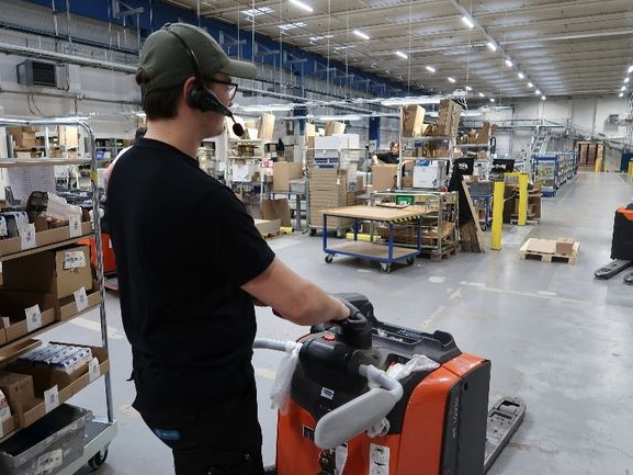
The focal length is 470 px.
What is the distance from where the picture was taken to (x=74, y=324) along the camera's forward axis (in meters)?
4.64

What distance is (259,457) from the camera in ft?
4.66

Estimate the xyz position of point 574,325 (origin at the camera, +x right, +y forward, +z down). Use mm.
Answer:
(2439, 4440, 830)

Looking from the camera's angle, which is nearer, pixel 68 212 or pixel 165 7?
pixel 68 212

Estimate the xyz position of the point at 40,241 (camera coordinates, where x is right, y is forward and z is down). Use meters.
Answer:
(-1.24, 2.15, 0.02)

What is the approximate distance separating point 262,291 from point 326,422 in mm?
372

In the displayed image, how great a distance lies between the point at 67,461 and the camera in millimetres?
2162

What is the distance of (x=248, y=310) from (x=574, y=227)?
1042cm

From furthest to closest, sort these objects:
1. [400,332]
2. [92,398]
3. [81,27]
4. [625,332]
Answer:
[81,27] > [625,332] > [92,398] > [400,332]

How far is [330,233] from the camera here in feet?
31.1

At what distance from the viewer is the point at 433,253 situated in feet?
23.4

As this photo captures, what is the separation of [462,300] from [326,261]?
2.41 metres

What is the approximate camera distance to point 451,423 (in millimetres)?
1516

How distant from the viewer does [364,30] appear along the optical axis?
46.3ft

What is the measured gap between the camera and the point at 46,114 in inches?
456

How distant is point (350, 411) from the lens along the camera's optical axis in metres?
1.20

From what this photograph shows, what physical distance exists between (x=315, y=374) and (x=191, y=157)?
2.56 ft

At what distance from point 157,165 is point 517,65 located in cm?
2104

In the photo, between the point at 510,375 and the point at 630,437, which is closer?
the point at 630,437

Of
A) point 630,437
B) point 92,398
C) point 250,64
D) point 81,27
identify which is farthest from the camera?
point 81,27

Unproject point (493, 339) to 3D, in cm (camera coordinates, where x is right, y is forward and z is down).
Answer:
(153, 407, 88)

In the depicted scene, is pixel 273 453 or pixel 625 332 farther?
pixel 625 332

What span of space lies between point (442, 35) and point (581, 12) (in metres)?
3.94
